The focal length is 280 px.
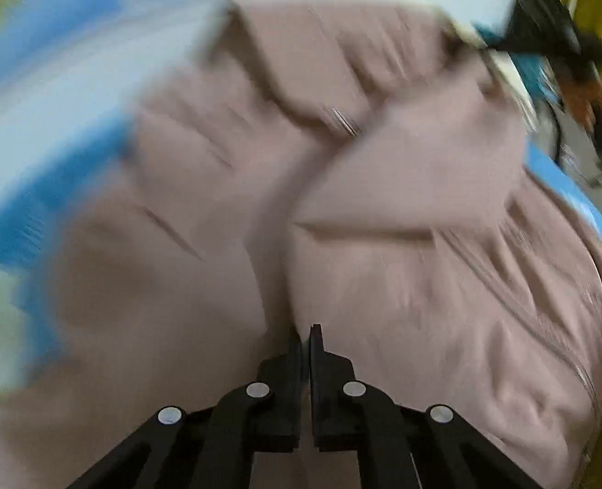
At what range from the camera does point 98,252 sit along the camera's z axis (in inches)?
6.41

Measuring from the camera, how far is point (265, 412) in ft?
0.222

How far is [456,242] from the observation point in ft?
0.644

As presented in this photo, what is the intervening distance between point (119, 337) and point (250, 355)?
9.1 centimetres

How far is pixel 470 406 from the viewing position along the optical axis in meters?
0.123

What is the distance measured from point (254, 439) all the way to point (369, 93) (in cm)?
29.1

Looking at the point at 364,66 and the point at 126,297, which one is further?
the point at 364,66

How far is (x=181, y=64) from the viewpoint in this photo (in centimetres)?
25.5

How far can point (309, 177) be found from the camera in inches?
8.60

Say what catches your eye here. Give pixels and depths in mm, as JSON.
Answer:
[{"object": "pink jacket", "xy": [282, 206], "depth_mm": 204}]

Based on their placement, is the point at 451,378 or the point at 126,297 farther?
the point at 126,297

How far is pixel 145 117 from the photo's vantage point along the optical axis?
19.2 centimetres

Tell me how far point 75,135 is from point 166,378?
27.5cm

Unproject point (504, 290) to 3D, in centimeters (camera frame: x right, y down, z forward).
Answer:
(15.2, 3.2, 16.9)

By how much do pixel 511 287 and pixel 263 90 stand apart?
0.886 ft

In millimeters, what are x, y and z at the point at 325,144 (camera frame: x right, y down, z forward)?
(22, -89, 240)

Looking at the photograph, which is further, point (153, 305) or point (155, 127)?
point (155, 127)

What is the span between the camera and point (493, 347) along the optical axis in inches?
5.72
